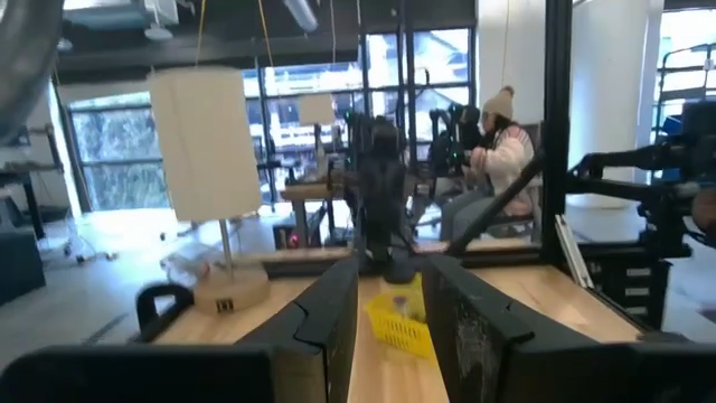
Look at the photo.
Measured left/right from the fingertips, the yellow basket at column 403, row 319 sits 45 mm to the right.
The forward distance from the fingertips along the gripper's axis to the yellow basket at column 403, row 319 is 297 mm.
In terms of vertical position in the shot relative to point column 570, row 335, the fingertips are further up.
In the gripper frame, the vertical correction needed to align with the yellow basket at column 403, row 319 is 247 mm down.
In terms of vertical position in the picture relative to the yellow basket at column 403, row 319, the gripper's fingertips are further up.
